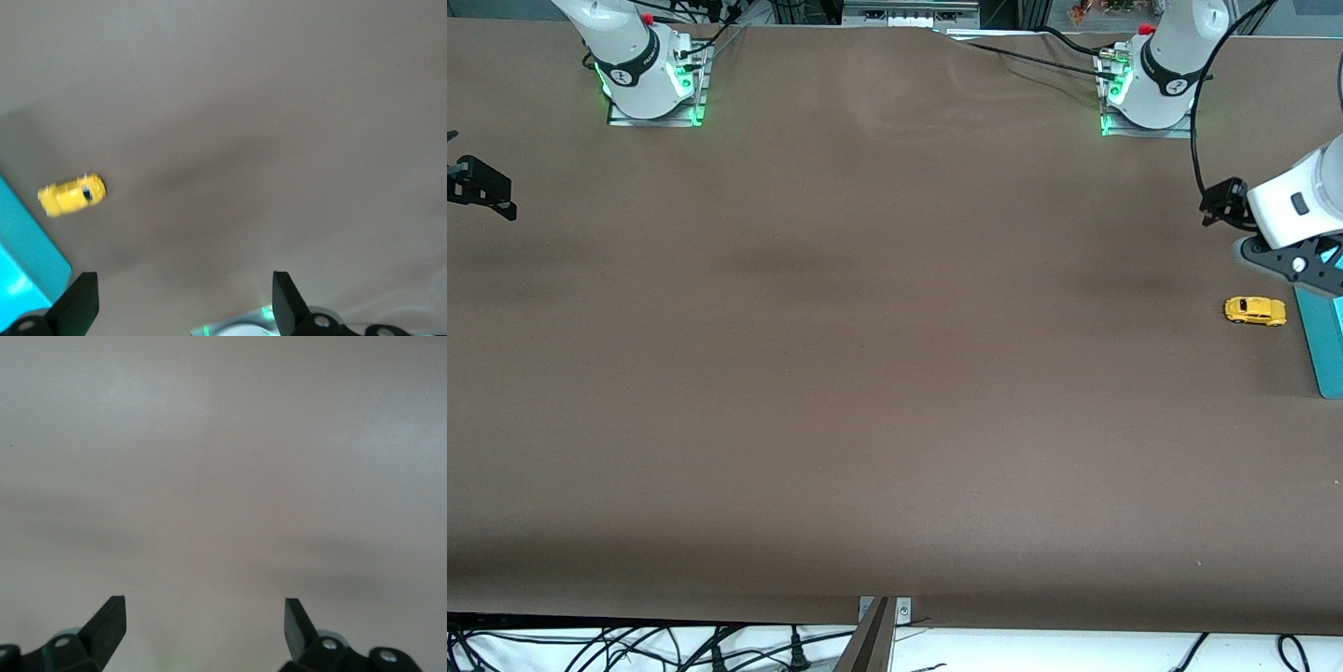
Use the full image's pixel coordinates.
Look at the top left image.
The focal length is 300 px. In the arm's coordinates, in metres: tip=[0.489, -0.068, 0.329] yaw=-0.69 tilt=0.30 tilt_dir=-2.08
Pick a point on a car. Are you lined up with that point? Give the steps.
Car: at (71, 194)
Where the gripper would land: (185, 127)
Offset right in the picture ~ -0.184 m
Offset up in the picture ~ -0.092 m
Picture right, in the arm's axes = (cos(yaw), sin(yaw)) = (cos(-0.69), sin(-0.69)) = (0.771, -0.637)
Picture up, in the arm's axes = (-sin(yaw), cos(yaw)) = (0.637, 0.771)
Move = offset right * picture right + offset up * picture up = -0.184 * (0.771, -0.637) + (-0.092) * (0.637, 0.771) = (-0.200, 0.046) m
Target = tip + move = (0.489, -0.068) + (-0.200, 0.046) = (0.289, -0.022) m
Distance to move = sqrt((-0.200)**2 + 0.046**2) = 0.205 m
Lined up (within 0.02 m)? 0.205 >= 0.02, so no
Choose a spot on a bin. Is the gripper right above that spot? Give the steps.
Bin: at (13, 224)
Where the gripper would land: (185, 127)
Offset right in the picture ~ -0.269 m
Offset up in the picture ~ -0.125 m
Picture right, in the arm's axes = (cos(yaw), sin(yaw)) = (cos(-0.69), sin(-0.69)) = (0.771, -0.637)
Picture up, in the arm's axes = (-sin(yaw), cos(yaw)) = (0.637, 0.771)
Move = offset right * picture right + offset up * picture up = -0.269 * (0.771, -0.637) + (-0.125) * (0.637, 0.771) = (-0.287, 0.075) m
Target = tip + move = (0.489, -0.068) + (-0.287, 0.075) = (0.202, 0.007) m
Distance to move = sqrt((-0.287)**2 + 0.075**2) = 0.297 m
Lined up (within 0.02 m)? 0.297 >= 0.02, so no
